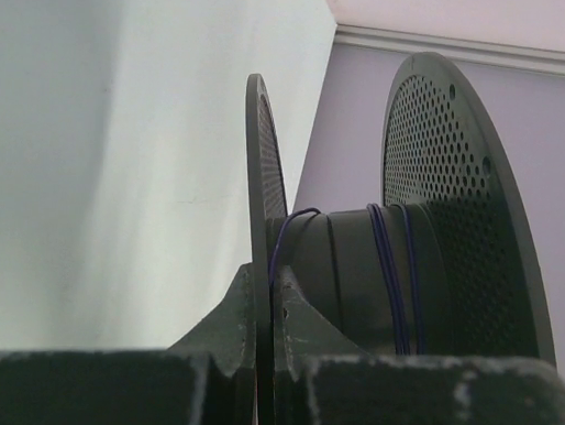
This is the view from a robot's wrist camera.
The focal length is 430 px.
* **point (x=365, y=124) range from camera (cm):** 80.9
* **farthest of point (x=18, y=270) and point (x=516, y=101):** point (x=516, y=101)
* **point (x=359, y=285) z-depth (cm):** 16.9
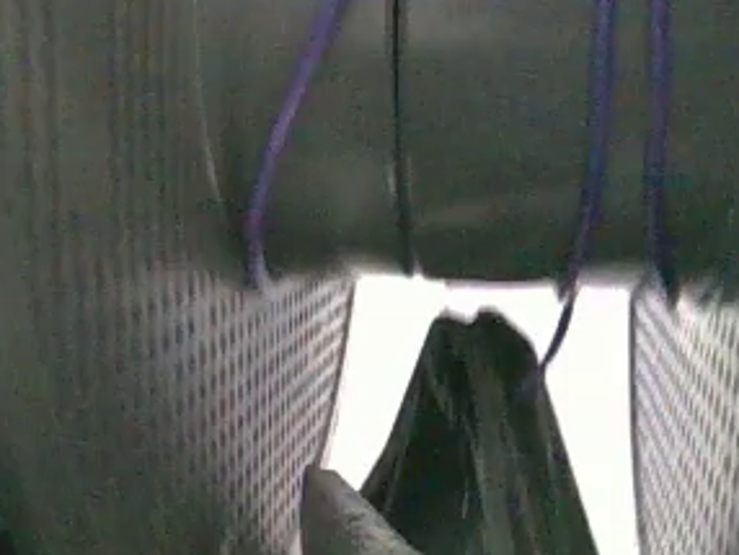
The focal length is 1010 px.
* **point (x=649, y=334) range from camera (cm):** 16.7
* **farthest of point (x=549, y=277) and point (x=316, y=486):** point (x=549, y=277)
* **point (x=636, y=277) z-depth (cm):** 15.9
